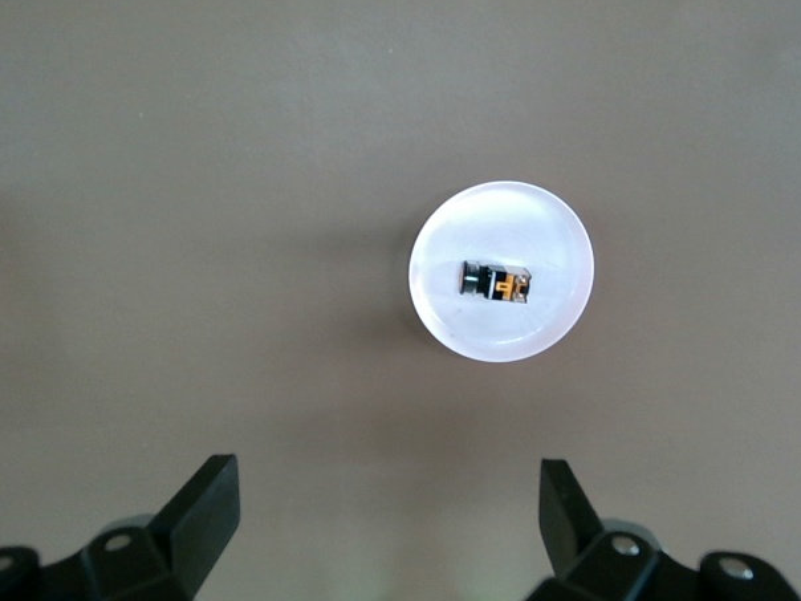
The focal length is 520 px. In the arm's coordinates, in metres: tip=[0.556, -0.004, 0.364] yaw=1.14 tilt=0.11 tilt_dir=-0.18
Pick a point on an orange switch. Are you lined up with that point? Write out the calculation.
Orange switch: at (497, 283)
Spot straight below the gripper: (402, 261)
Offset right in the image ≈ 0.091 m
Offset up in the image ≈ -0.016 m
Image right, in the arm's axes = (cos(yaw), sin(yaw)) = (cos(1.14), sin(1.14)) = (0.418, 0.909)
Image up, in the arm's axes = (-sin(yaw), cos(yaw)) = (-0.909, 0.418)
Move = offset right · image right + offset up · image up = 0.091 · (0.418, 0.909) + (-0.016) · (-0.909, 0.418) = (0.053, 0.076) m
Target = tip + move = (0.556, -0.004) + (0.053, 0.076) = (0.609, 0.072) m
Length of the move = √(0.053² + 0.076²) = 0.093 m
Lined up (within 0.02 m)? 0.093 ≥ 0.02, so no
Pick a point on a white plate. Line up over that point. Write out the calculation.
White plate: at (464, 323)
Spot straight below the gripper: (402, 261)
Offset right in the image ≈ 0.063 m
Offset up in the image ≈ -0.066 m
Image right, in the arm's axes = (cos(yaw), sin(yaw)) = (cos(1.14), sin(1.14)) = (0.418, 0.909)
Image up, in the arm's axes = (-sin(yaw), cos(yaw)) = (-0.909, 0.418)
Move = offset right · image right + offset up · image up = 0.063 · (0.418, 0.909) + (-0.066) · (-0.909, 0.418) = (0.086, 0.030) m
Target = tip + move = (0.556, -0.004) + (0.086, 0.030) = (0.642, 0.026) m
Length of the move = √(0.086² + 0.030²) = 0.091 m
Lined up already (within 0.02 m)? 0.091 ≥ 0.02, so no
